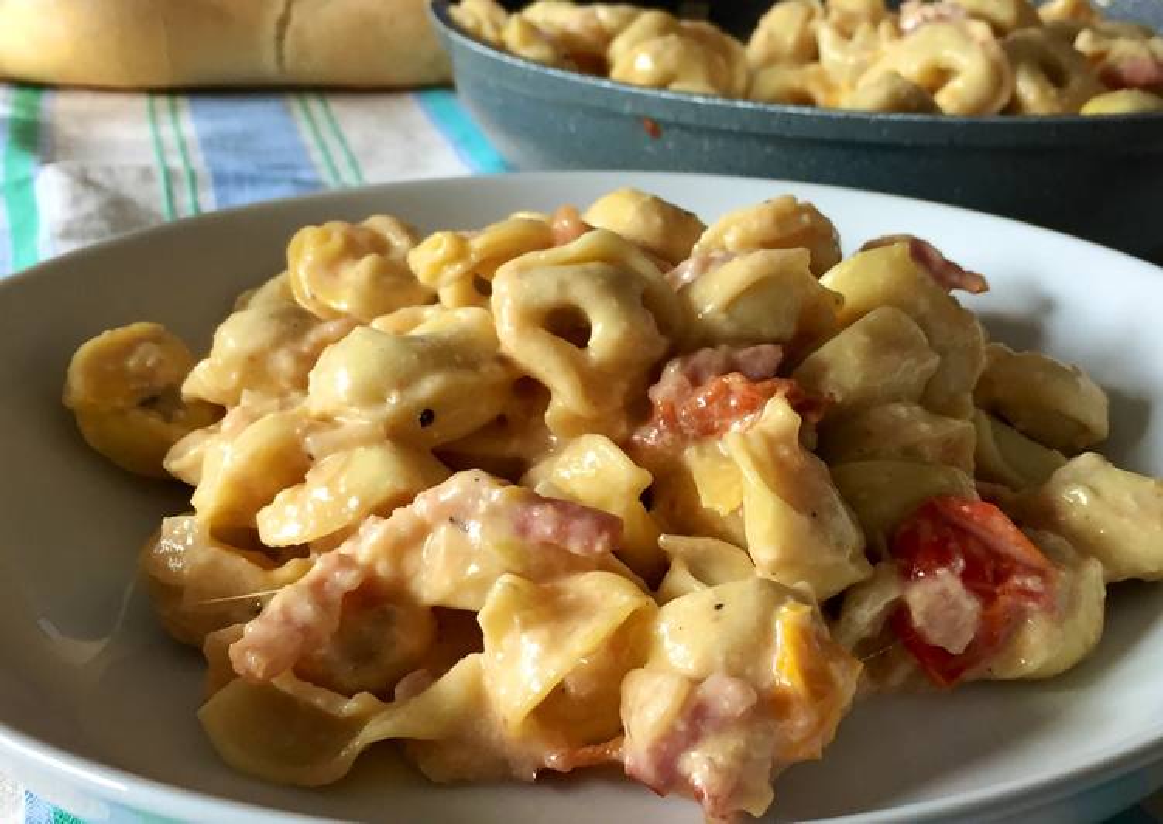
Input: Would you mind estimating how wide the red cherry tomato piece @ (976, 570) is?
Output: Probably around 0.022 metres.
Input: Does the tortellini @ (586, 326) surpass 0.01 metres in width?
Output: yes
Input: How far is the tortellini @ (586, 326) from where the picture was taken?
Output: I'd say 0.340 metres.
